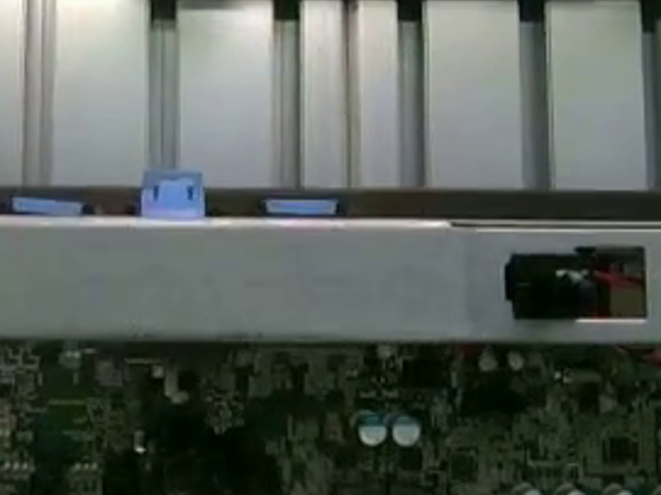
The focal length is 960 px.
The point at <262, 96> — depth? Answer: Estimated at 12.0 inches.
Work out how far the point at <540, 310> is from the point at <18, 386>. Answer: Estimated: 7.0 inches.
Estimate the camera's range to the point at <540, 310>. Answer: Around 5.5 inches.
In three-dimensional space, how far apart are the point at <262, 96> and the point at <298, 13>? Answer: About 1.2 inches, straight-line.
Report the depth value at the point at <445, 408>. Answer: Roughly 11.5 inches.
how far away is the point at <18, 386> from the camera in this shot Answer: The depth is 10.7 inches.
